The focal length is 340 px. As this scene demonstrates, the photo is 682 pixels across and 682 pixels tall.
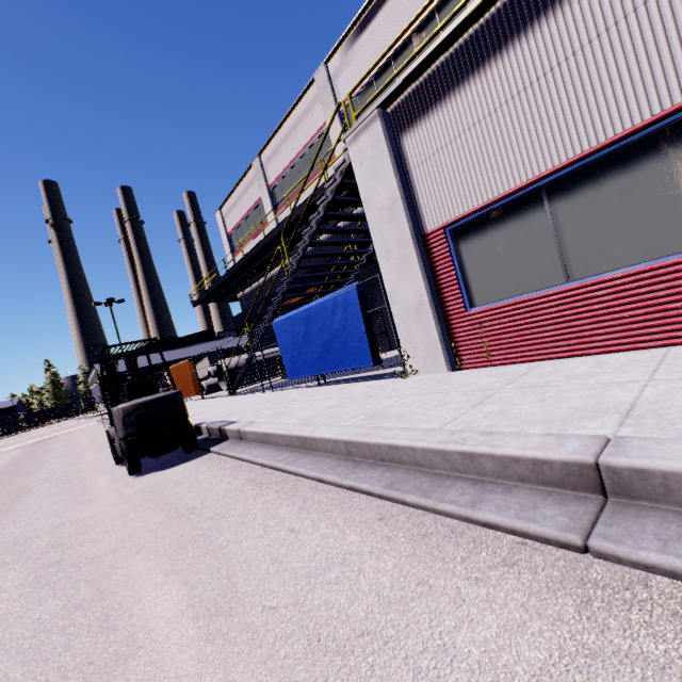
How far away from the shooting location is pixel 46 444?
60.2 feet

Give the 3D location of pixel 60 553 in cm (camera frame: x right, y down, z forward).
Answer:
(-265, 201, 322)

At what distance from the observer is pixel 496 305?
18.0 feet

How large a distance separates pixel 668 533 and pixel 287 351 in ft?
30.4

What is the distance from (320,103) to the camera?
18469 millimetres

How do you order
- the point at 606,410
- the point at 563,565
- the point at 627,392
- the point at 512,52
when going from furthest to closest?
the point at 512,52, the point at 627,392, the point at 606,410, the point at 563,565

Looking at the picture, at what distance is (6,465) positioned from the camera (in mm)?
13102

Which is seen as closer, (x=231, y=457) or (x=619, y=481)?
(x=619, y=481)

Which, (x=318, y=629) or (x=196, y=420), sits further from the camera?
(x=196, y=420)

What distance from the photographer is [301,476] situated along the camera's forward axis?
11.5 ft

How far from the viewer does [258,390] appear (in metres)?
14.7

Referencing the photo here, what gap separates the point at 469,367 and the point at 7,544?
673 centimetres

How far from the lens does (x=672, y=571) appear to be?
133 cm

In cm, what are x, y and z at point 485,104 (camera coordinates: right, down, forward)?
(212, -347, 502)

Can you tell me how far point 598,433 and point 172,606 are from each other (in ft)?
9.13

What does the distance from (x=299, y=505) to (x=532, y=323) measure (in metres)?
4.28

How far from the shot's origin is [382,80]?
15477 millimetres

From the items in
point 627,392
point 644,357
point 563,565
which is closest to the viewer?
point 563,565

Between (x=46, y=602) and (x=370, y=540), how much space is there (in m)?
2.37

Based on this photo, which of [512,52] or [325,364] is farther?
[325,364]

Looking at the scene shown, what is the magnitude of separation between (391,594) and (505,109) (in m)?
5.90

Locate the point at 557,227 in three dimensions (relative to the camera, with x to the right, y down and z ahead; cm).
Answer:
(303, -158, 476)

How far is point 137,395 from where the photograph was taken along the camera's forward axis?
6250 mm
